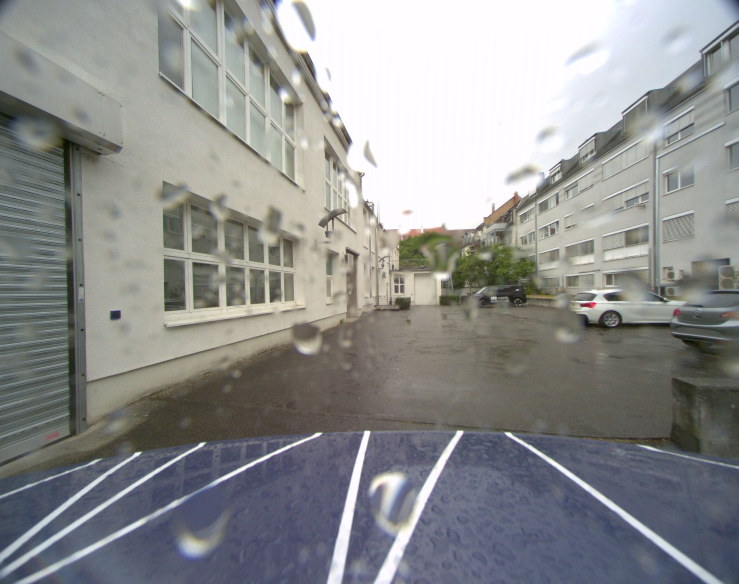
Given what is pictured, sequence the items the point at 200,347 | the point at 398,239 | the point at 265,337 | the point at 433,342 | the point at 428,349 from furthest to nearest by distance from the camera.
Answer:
the point at 398,239, the point at 433,342, the point at 428,349, the point at 265,337, the point at 200,347

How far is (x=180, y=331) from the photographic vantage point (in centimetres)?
446

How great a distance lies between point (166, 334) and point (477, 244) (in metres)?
59.8

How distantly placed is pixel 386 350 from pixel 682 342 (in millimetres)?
6805

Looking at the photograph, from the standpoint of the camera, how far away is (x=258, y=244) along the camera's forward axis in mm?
7649

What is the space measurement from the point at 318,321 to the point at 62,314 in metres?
6.96

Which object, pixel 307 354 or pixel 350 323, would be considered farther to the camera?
pixel 350 323

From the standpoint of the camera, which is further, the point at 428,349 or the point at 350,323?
the point at 350,323

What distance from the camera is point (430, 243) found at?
61.3 metres

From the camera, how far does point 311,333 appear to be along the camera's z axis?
912 centimetres

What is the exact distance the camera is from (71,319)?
2.95m

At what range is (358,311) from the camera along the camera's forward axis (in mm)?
15258

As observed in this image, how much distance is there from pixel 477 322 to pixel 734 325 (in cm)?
854

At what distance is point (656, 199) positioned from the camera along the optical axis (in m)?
18.7

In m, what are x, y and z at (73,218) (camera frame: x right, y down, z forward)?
(-3.26, -0.81, 3.02)

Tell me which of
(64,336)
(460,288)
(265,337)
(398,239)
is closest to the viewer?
(64,336)

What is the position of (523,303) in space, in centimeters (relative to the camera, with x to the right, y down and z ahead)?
(1326, 98, 2365)

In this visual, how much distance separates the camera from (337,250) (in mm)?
11751

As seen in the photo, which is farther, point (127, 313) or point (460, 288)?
point (460, 288)

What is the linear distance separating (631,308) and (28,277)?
14.9 m

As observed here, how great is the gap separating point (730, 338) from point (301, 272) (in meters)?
9.90

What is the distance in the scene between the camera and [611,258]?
74.9 feet

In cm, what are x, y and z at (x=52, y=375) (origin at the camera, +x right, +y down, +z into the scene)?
(-329, 87, 282)
